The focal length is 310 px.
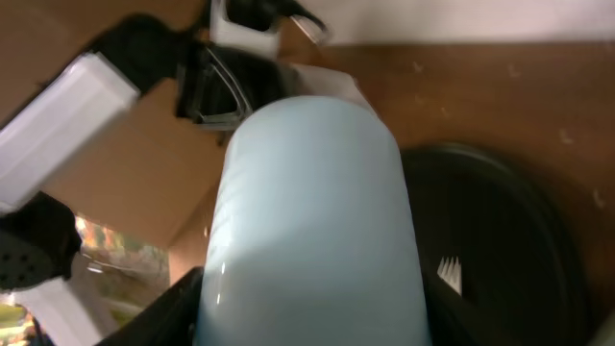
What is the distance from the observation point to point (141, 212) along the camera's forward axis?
36.69 inches

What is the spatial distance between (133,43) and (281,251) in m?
0.285

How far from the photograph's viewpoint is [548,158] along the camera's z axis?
33.2 centimetres

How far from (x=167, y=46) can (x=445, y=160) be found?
0.353 m

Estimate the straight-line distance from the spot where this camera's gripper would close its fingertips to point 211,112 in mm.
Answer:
186

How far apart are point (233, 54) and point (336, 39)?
2.343ft

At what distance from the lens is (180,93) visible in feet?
0.837

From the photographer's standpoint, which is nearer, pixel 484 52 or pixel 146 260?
pixel 484 52

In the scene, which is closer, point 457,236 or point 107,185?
point 457,236

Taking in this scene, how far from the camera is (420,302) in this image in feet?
0.251

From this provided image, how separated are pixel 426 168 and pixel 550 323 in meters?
0.222

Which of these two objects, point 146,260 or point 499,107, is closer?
point 499,107

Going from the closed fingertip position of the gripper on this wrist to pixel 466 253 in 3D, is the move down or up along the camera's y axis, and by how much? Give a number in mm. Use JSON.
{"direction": "down", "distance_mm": 52}

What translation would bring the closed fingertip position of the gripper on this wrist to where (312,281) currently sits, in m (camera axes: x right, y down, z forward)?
(0.002, -0.012, -0.028)

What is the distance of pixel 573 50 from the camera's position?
0.381m

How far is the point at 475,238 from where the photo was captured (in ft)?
1.101

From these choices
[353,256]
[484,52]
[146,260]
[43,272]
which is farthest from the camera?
[146,260]

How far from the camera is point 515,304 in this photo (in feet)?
0.917

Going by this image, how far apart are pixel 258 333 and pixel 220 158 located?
95.4cm

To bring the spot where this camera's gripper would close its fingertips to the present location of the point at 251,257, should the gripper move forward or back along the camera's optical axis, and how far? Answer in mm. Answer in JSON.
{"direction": "back", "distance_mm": 23}

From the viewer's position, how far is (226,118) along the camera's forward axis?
9.38 inches

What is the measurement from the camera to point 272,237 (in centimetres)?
7.2

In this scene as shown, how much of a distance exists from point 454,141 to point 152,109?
765 mm

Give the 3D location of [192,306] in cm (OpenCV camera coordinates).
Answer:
(-3.0, 3.5, 8.2)

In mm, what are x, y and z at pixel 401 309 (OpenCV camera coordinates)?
(21, 31, 69)

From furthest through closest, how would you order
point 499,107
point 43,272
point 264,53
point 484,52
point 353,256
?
point 484,52, point 499,107, point 43,272, point 264,53, point 353,256

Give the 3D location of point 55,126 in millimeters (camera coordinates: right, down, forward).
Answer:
(-229, -42, 283)
